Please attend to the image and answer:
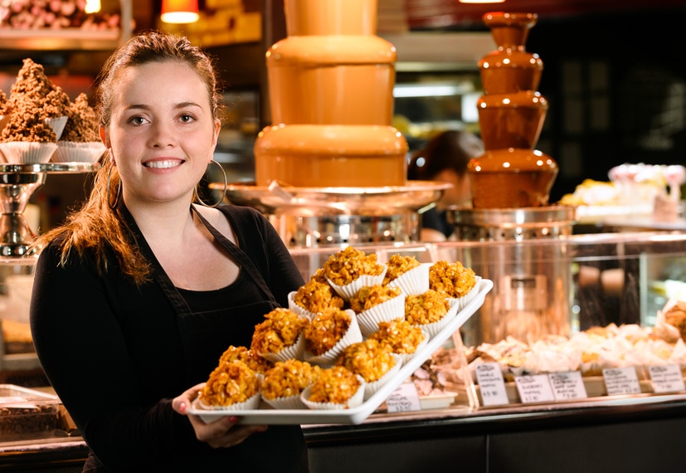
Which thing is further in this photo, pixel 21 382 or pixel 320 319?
pixel 21 382

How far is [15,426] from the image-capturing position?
226 cm

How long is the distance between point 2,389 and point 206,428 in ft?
3.69

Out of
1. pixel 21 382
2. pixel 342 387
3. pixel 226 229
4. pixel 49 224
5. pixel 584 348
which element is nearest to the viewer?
pixel 342 387

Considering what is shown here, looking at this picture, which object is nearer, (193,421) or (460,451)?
(193,421)

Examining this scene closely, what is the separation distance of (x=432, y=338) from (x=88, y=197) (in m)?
0.83

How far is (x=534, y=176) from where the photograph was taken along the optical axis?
2965 millimetres

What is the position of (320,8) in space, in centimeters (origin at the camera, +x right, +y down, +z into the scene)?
(-7, -69, 271)

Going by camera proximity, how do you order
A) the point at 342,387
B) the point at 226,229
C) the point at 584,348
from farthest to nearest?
the point at 584,348 > the point at 226,229 > the point at 342,387

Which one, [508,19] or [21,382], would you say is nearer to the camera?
[21,382]

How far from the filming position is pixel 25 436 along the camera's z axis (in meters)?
2.25

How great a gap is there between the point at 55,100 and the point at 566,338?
1.72 meters

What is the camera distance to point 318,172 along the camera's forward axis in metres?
2.63

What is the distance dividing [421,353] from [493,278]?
1.24m

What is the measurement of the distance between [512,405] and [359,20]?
1241mm

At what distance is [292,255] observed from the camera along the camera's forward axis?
252cm

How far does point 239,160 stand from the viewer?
21.7ft

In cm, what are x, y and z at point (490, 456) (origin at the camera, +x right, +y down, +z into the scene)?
(42, 63, 253)

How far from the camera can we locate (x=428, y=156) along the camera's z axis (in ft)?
17.2

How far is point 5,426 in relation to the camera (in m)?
2.26

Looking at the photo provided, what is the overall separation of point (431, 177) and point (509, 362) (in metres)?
2.65

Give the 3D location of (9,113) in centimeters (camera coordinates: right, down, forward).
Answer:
(-87, -32, 232)

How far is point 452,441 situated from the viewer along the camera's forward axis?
2.49 meters
